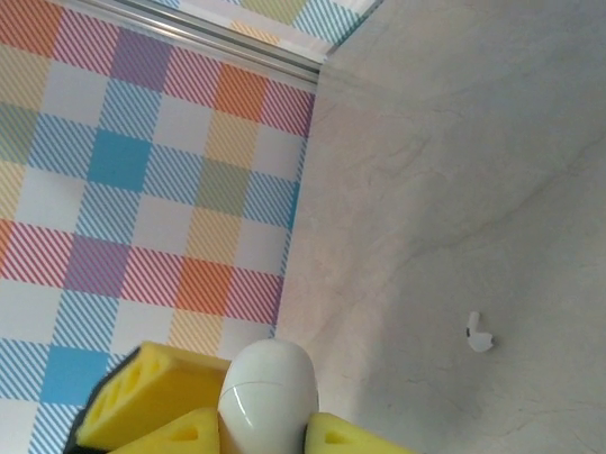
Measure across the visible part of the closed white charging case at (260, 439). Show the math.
Actual size ≈ 1.5 cm
Edges: (220, 439), (304, 439)
Size in the image = 304 - 220 = 84 px
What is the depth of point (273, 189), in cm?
79.5
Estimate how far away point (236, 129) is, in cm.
77.7
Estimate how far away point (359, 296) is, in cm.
50.5
